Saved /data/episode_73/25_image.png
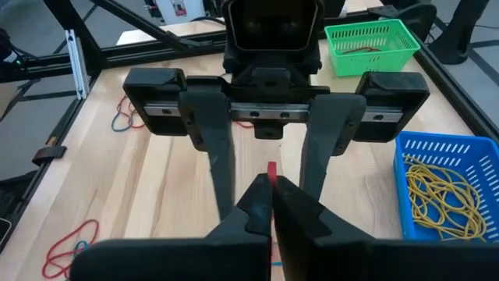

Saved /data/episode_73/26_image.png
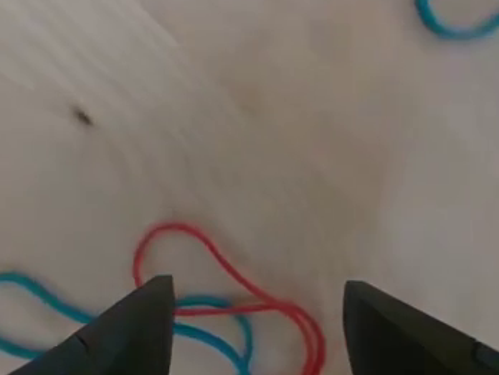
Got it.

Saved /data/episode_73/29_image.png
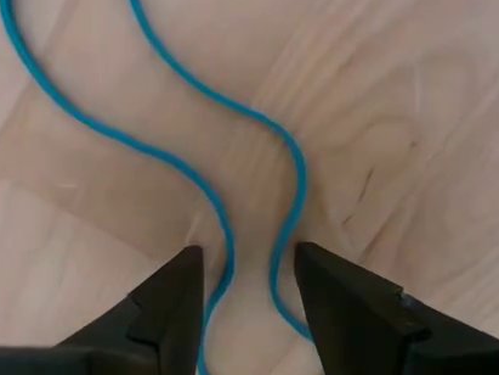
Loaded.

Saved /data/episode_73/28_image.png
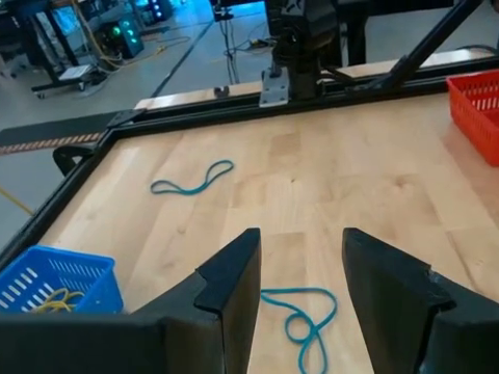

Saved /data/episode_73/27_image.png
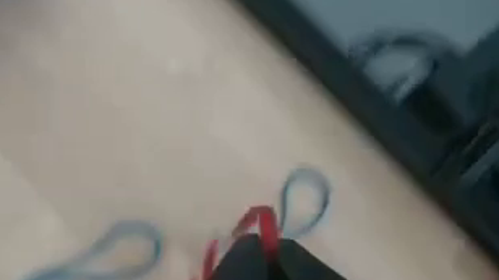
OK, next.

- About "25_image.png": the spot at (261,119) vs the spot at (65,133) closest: the spot at (261,119)
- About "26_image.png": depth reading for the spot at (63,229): 14.0 cm
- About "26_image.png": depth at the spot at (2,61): 13.0 cm
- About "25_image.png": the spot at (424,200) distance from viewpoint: 33.0 cm
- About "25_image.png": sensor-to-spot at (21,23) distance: 270.9 cm
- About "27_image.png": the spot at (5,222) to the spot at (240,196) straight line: 12.5 cm
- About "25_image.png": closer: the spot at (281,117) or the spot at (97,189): the spot at (281,117)
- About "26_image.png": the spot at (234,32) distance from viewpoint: 13.4 cm
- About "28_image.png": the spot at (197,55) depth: 401.0 cm
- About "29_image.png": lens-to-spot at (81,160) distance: 9.2 cm
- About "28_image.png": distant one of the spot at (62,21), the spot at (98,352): the spot at (62,21)
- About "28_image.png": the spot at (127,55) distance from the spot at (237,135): 465.7 cm
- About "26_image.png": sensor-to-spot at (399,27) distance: 13.8 cm
